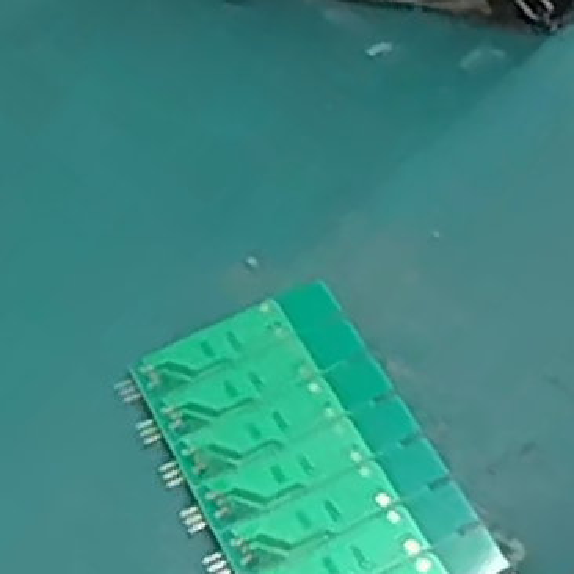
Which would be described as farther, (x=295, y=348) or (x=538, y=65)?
(x=538, y=65)

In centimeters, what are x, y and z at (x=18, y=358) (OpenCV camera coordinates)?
(-7.8, 2.1, 31.9)

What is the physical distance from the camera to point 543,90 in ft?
1.34

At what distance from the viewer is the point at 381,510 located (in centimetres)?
30.0

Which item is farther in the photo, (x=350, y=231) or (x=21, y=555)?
(x=350, y=231)

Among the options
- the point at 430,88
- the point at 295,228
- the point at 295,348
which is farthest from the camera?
the point at 430,88

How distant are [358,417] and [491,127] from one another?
0.437 feet

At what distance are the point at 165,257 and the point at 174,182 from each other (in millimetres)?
30

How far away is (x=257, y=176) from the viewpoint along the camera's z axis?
1.224 ft

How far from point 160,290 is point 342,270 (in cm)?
5.8

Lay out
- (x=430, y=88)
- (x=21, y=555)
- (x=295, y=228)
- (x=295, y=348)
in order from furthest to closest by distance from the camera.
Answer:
1. (x=430, y=88)
2. (x=295, y=228)
3. (x=295, y=348)
4. (x=21, y=555)

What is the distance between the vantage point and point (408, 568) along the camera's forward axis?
0.29 meters

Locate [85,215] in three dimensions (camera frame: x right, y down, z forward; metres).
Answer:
(-0.065, -0.023, 0.356)

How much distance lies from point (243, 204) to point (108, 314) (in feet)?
0.20

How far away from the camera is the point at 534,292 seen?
363 mm

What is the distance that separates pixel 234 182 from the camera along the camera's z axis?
370mm

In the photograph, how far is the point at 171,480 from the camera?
30.6 centimetres

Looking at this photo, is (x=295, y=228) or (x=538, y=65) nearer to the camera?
(x=295, y=228)

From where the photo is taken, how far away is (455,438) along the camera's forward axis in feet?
1.08

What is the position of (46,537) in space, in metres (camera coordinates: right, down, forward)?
(-0.064, 0.067, 0.295)

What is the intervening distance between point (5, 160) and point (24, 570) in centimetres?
14.0

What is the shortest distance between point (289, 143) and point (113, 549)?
0.512 feet

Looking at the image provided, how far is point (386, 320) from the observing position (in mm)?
348
